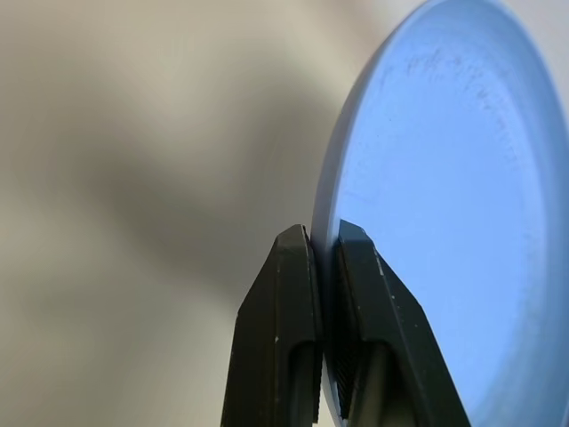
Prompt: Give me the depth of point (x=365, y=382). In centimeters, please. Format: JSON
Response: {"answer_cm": 6.3}

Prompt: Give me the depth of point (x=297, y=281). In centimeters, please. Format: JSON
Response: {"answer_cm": 6.8}

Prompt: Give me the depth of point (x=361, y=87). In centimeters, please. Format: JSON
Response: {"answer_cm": 8.7}

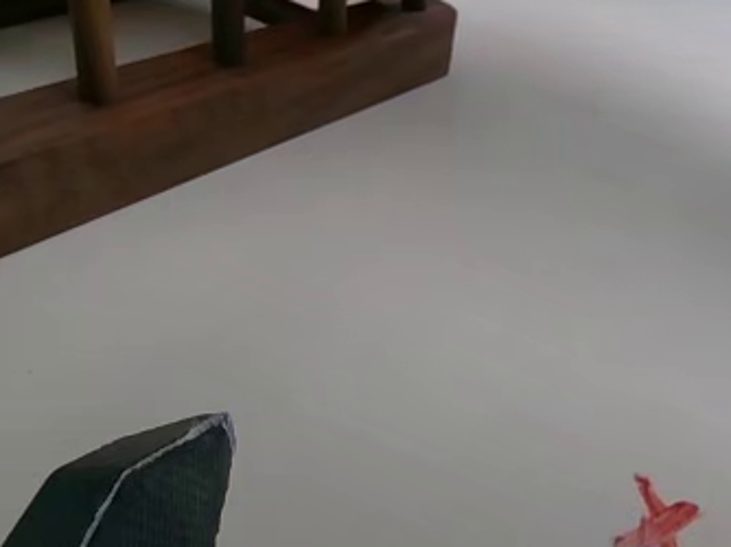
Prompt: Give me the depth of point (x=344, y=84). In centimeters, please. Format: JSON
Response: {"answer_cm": 25.3}

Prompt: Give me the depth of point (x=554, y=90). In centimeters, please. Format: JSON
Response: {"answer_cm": 30.2}

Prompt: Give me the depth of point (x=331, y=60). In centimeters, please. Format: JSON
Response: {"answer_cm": 24.5}

